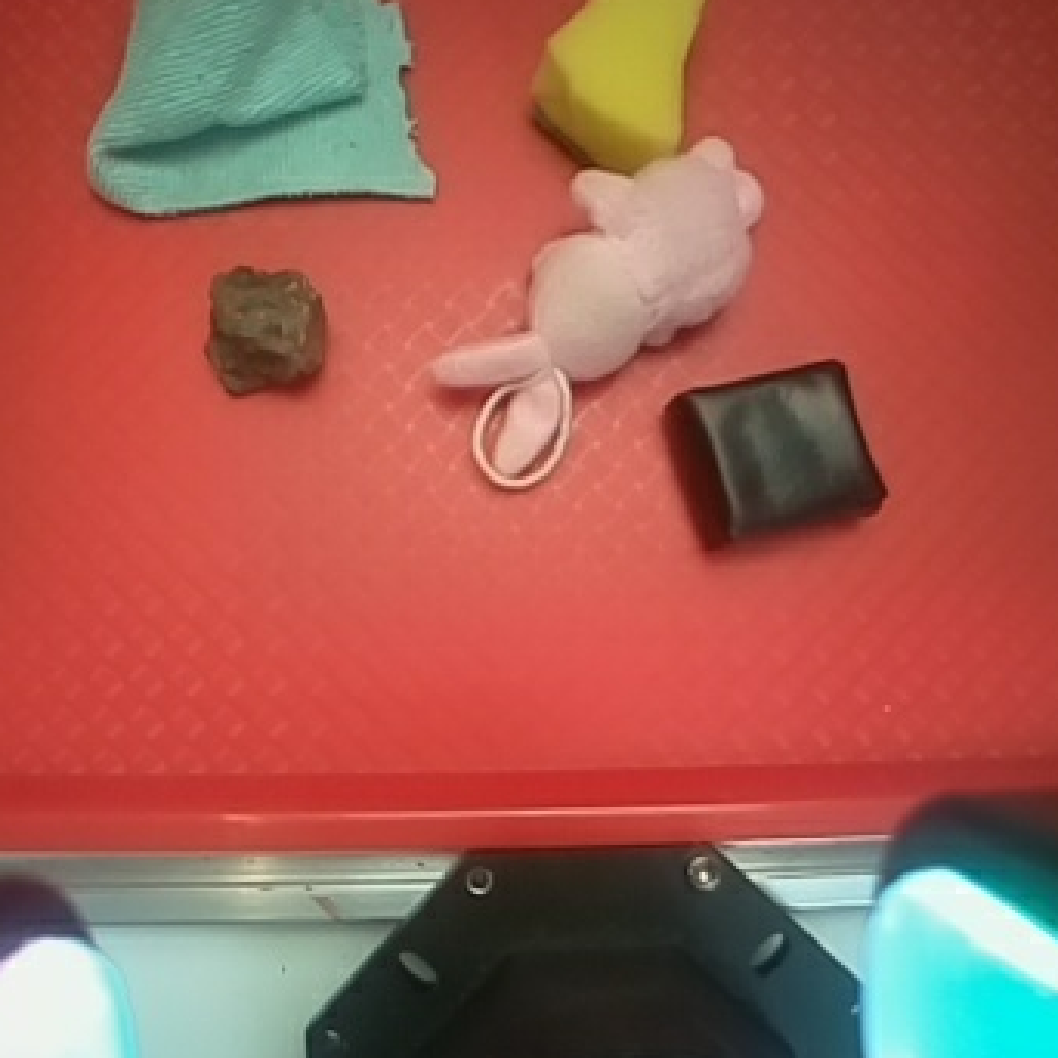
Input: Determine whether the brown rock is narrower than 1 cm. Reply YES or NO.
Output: NO
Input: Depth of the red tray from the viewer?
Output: 28.3 cm.
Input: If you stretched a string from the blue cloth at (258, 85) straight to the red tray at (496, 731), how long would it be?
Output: Somewhere around 19.1 cm.
